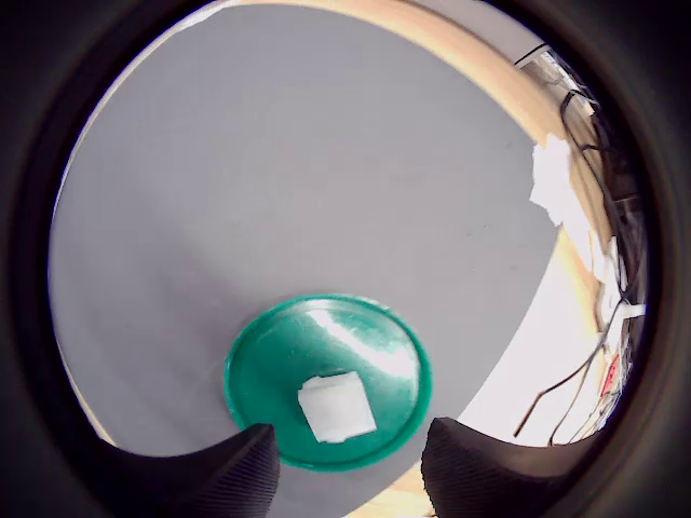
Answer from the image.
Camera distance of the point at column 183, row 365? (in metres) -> Around 0.107 metres.
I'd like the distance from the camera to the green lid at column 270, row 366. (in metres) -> Maybe 0.110 metres.
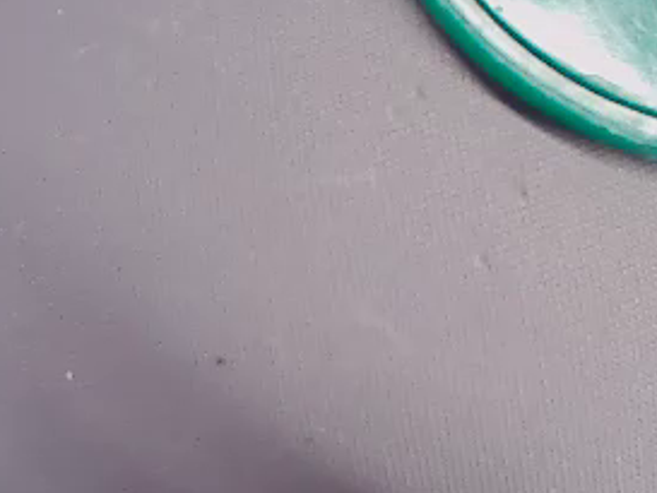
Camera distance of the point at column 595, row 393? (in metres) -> Around 0.075 metres.
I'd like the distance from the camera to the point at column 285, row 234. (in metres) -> Maybe 0.081 metres.
